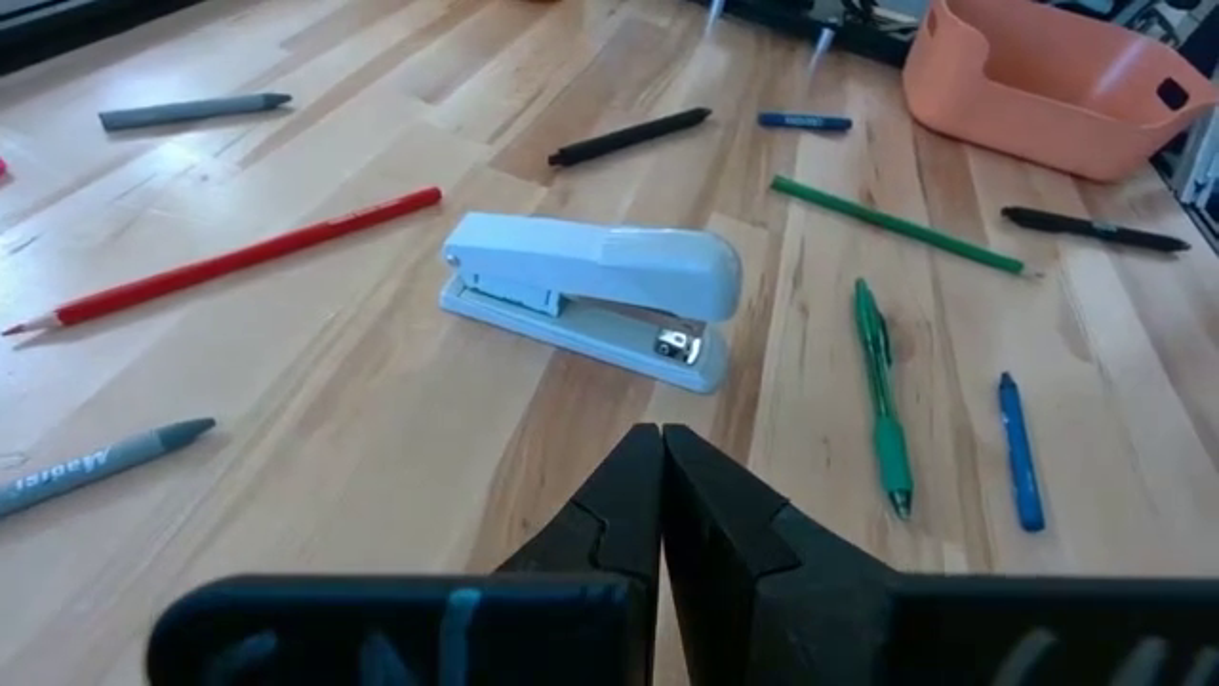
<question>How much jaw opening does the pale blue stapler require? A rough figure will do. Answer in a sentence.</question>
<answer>The width across the pale blue stapler works out to 2in.</answer>
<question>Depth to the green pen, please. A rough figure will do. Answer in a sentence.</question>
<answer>The z-distance from the camera to the green pen is 11in.</answer>
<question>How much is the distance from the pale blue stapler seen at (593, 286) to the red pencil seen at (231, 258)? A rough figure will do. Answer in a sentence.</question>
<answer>Measured in 3D, the distance from the pale blue stapler to the red pencil seen at (231, 258) is 6in.</answer>
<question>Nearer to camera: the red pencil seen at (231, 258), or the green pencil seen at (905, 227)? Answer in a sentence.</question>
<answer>In the comparison between the red pencil seen at (231, 258) and the green pencil seen at (905, 227), the closer to the camera is the red pencil.</answer>
